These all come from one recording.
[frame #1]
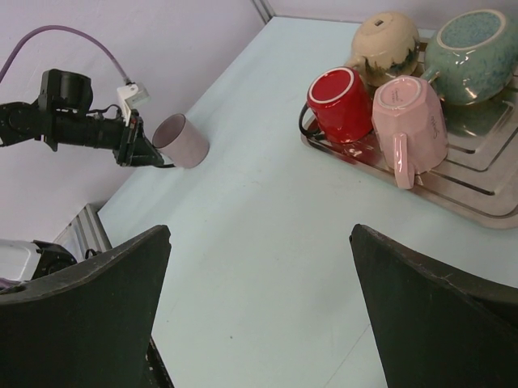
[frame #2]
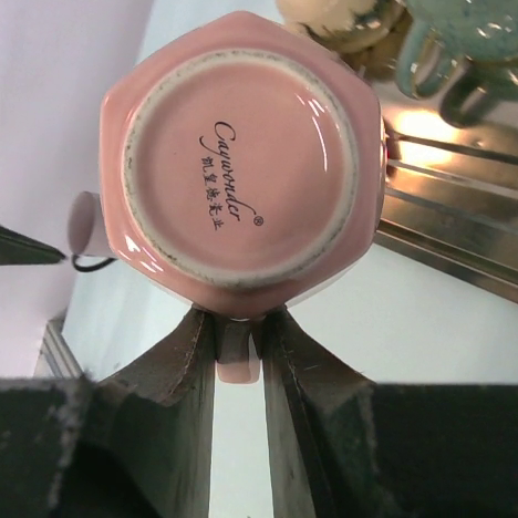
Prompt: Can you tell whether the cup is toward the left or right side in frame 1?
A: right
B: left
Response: A: right

